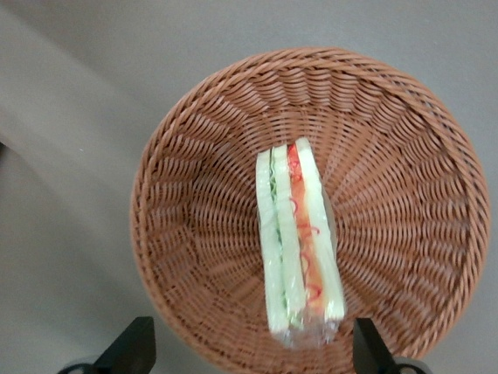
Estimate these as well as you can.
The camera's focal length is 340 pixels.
Is the basket seen at (x=210, y=148) more than 90 mm distant from the gripper fingertips along a straight line? (yes/no) -> Yes.
Compared to the basket seen at (x=210, y=148), is the sandwich more to the left or to the right in this photo? -> Right.
On the screen, to get to the basket seen at (x=210, y=148), which vertical direction does the sandwich need to take? -> Up.
Does pushing the gripper 30 mm ahead make its fingertips overshoot the sandwich? (yes/no) -> No.
